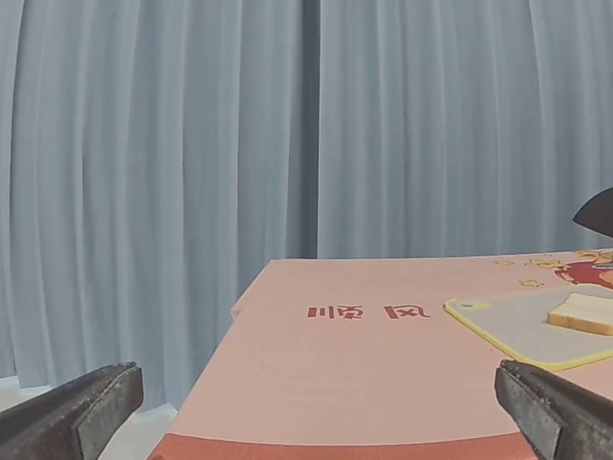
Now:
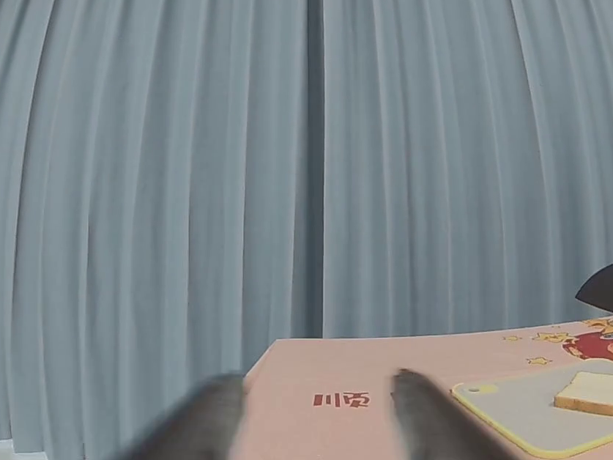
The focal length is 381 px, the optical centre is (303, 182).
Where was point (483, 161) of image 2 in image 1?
[480, 91]
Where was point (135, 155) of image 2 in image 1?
[126, 84]
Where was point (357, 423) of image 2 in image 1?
[351, 333]
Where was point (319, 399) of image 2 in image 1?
[313, 311]
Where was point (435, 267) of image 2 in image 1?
[429, 195]
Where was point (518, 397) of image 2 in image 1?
[511, 314]
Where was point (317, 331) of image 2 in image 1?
[312, 254]
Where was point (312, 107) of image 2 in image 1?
[307, 31]
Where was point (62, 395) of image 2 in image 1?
[63, 327]
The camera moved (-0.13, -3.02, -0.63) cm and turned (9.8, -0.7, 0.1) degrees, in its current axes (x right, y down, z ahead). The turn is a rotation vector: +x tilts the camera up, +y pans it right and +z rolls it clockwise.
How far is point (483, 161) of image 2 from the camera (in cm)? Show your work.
Same point in image 1: (480, 91)
Lens distortion: too large to triangulate
Estimated depth ≈ 127.7 cm
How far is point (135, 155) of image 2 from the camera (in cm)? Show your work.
Same point in image 1: (126, 84)
Lens distortion: too large to triangulate
Estimated depth ≈ 132.9 cm
